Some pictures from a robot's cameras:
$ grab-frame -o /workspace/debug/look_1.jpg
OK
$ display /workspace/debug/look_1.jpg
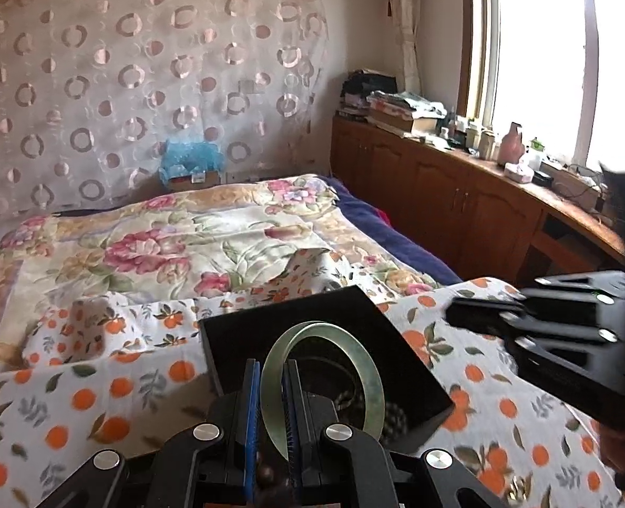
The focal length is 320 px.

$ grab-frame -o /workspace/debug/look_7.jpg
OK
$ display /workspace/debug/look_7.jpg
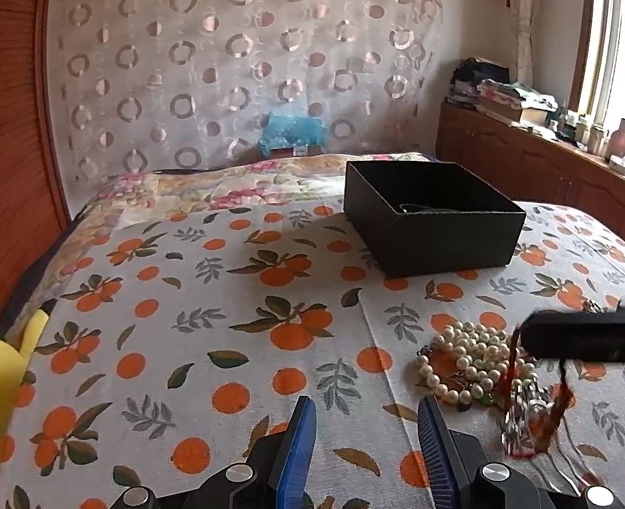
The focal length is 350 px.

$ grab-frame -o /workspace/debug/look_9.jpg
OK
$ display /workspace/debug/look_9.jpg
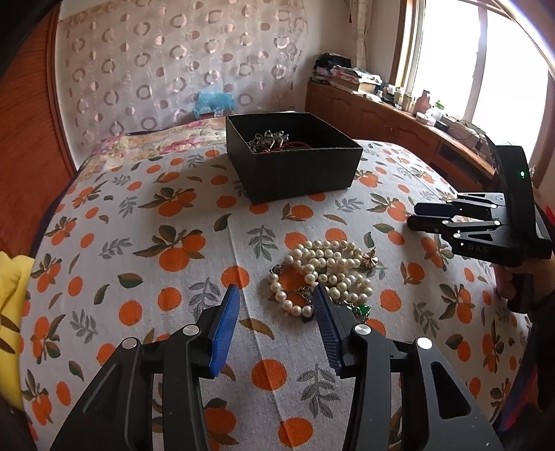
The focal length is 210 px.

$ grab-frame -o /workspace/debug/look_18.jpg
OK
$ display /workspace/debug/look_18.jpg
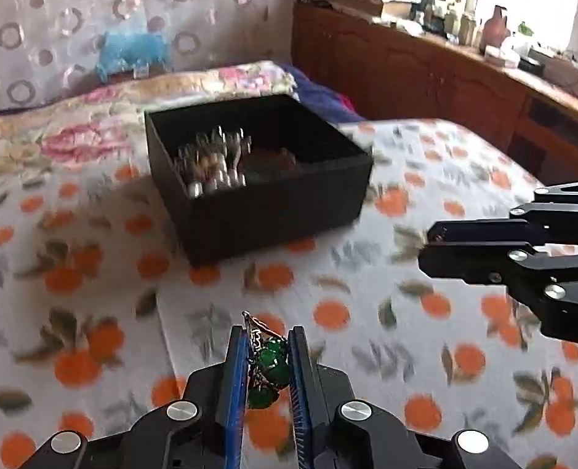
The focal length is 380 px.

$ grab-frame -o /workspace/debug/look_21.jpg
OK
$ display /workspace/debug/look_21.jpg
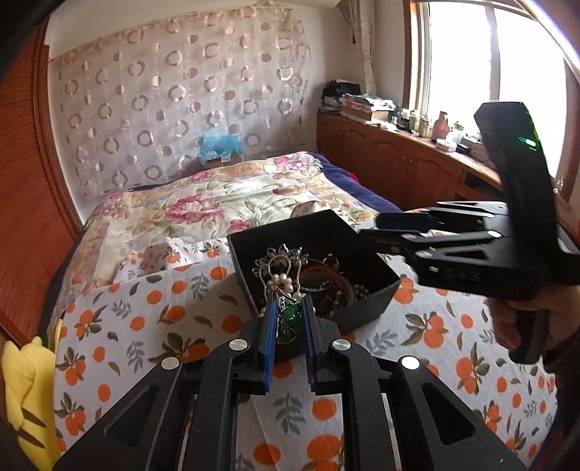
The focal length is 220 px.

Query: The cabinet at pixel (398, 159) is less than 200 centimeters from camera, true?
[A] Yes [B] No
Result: [A] Yes
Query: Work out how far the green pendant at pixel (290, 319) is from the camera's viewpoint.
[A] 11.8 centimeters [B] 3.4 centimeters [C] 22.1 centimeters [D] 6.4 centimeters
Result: [A] 11.8 centimeters
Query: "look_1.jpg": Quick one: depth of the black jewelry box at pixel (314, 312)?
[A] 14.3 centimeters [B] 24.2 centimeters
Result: [B] 24.2 centimeters
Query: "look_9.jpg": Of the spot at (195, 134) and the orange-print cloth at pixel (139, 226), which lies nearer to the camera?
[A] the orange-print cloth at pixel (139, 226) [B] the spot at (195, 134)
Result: [A] the orange-print cloth at pixel (139, 226)
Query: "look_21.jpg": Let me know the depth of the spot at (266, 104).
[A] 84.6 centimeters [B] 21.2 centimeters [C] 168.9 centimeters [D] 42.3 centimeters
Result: [C] 168.9 centimeters
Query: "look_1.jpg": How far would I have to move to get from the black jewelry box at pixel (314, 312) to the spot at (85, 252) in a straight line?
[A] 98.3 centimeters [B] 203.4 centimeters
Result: [A] 98.3 centimeters
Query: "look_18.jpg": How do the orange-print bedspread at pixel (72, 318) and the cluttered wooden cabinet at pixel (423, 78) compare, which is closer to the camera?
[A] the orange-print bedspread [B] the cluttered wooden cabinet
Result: [A] the orange-print bedspread
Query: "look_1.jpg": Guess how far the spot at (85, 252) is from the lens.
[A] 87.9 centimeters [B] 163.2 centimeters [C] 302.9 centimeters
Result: [A] 87.9 centimeters
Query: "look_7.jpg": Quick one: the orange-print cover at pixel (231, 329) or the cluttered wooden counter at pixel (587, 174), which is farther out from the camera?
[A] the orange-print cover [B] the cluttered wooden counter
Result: [B] the cluttered wooden counter
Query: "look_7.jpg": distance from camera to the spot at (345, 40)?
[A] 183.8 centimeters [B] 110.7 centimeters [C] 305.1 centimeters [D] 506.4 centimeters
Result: [A] 183.8 centimeters
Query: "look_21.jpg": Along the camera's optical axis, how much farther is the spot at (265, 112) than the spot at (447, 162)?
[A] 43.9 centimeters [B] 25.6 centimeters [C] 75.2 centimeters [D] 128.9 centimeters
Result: [C] 75.2 centimeters
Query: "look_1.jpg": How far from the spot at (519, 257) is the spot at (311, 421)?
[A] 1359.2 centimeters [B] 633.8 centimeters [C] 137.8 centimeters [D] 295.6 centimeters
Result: [C] 137.8 centimeters
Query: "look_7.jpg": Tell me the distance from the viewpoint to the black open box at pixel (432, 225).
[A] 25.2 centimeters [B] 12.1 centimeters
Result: [A] 25.2 centimeters
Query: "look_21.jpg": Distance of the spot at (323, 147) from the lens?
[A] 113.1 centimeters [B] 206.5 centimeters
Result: [B] 206.5 centimeters
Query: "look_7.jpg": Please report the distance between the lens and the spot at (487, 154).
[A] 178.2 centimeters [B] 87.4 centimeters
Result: [A] 178.2 centimeters
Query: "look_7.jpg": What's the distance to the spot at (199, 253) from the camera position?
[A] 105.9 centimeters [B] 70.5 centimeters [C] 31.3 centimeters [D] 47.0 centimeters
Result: [C] 31.3 centimeters
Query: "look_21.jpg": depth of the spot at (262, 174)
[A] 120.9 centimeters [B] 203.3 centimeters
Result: [A] 120.9 centimeters
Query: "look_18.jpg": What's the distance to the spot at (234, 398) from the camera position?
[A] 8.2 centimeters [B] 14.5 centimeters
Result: [A] 8.2 centimeters
